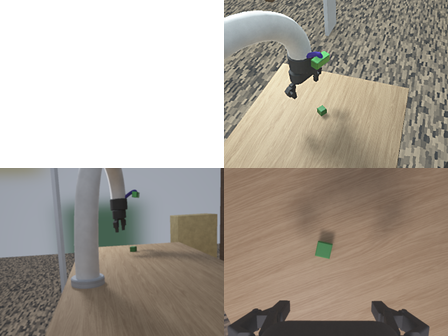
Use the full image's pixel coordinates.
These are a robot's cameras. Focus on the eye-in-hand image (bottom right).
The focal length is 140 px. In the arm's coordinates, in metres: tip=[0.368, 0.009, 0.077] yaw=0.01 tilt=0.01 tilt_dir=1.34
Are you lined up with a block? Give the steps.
Block: at (323, 249)
Going straight down, the gripper lands at: (331, 278)
Offset right in the picture ≈ -0.011 m
Offset up in the picture ≈ 0.051 m
Picture right, in the arm's axes = (cos(yaw), sin(yaw)) = (cos(0.01), sin(0.01)) = (1.000, 0.010)
Picture up, in the arm's axes = (-sin(yaw), cos(yaw)) = (-0.010, 1.000)
Move = offset right × picture right + offset up × picture up = -0.011 × (1.000, 0.010) + 0.051 × (-0.010, 1.000) = (-0.012, 0.051) m
Goal = tip + move = (0.368, 0.009) + (-0.012, 0.051) = (0.356, 0.060) m
Length of the move = √((-0.012)² + 0.051²) = 0.052 m
Lined up (within 0.02 m)? 0.052 ≥ 0.02, so no
